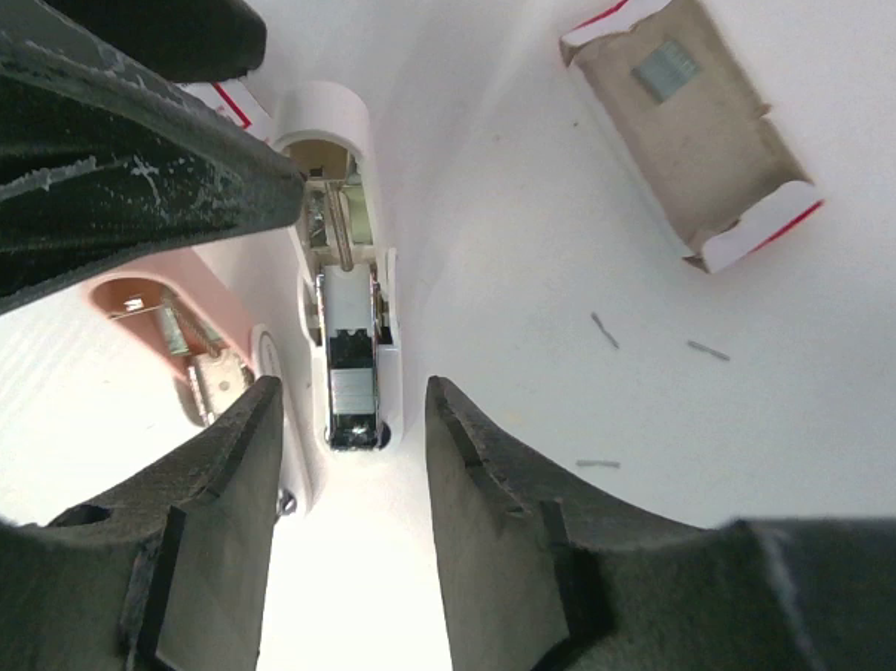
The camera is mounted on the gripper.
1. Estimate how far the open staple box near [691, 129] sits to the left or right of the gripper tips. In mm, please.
Right by 99 millimeters.
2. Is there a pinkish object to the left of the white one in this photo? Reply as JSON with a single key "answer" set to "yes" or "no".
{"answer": "yes"}
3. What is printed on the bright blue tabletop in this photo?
The tabletop is white, not bright blue, and no printing is visible on it.
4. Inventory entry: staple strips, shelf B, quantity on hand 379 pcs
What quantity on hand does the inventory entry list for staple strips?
379 pcs
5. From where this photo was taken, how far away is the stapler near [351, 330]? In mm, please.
180 millimeters.
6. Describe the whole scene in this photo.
Two opened staplers, one white and one pink, lie on a pale surface beneath dark gripper parts. To the right is an open cardboard box with a small strip of staples inside. A few thin grey pieces are scattered on the surface nearby.
